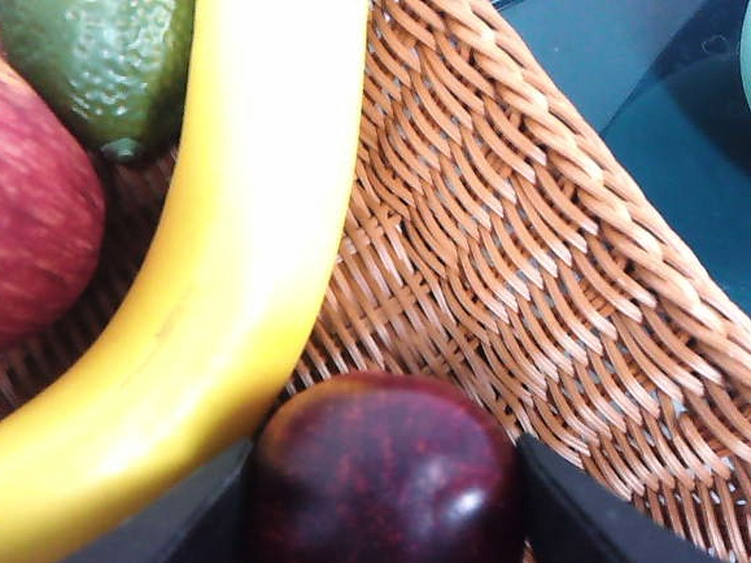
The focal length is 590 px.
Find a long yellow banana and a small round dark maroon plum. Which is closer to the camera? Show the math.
Long yellow banana: at (223, 287), depth ≈ 12.0 cm
Small round dark maroon plum: at (384, 498), depth ≈ 9.7 cm
Compare the depths: 9.7 < 12.0
Closer to the camera: small round dark maroon plum
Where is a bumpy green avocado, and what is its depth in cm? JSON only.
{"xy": [99, 66], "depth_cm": 13.8}
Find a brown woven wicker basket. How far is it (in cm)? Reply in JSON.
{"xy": [572, 299], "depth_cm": 14.2}
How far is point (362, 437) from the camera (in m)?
0.103
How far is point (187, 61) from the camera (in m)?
0.148
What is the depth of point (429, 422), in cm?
10.6
